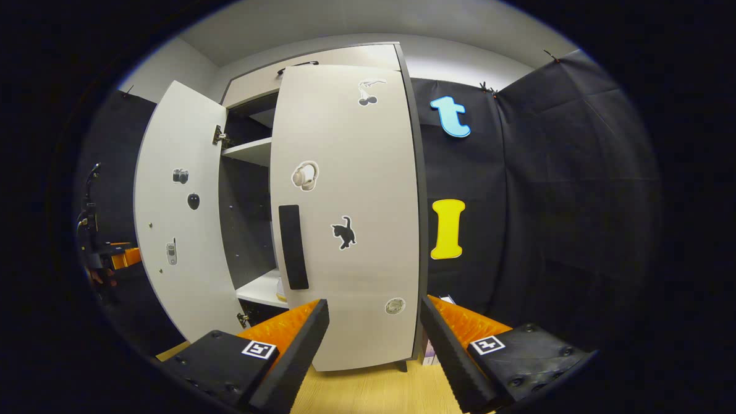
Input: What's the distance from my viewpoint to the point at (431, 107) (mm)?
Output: 891
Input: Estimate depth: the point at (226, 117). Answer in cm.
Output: 40.5
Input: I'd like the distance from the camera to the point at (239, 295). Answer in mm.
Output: 423
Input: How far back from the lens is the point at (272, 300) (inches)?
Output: 16.8
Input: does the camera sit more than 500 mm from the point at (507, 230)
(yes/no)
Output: yes
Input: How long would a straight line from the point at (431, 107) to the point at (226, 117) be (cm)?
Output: 93.1
